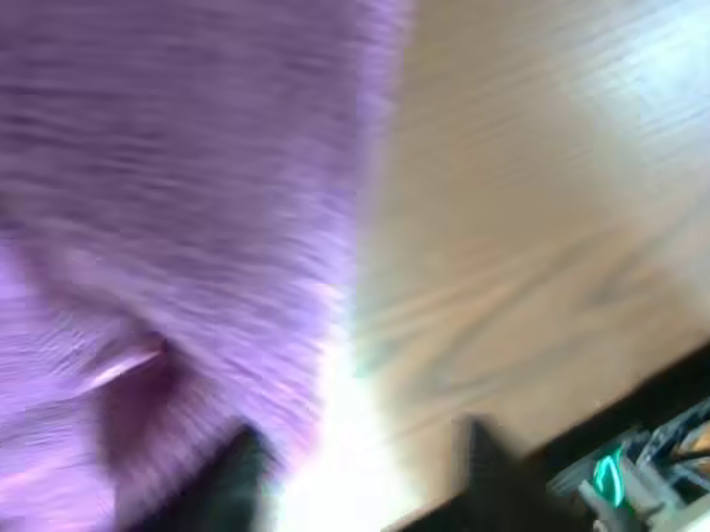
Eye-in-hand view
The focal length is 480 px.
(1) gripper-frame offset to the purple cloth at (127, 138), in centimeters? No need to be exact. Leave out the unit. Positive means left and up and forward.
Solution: 4, 5, 2
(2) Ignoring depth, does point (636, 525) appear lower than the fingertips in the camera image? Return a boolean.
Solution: true
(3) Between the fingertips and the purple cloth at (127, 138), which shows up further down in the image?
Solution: the fingertips
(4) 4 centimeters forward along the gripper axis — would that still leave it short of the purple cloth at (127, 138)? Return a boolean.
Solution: false
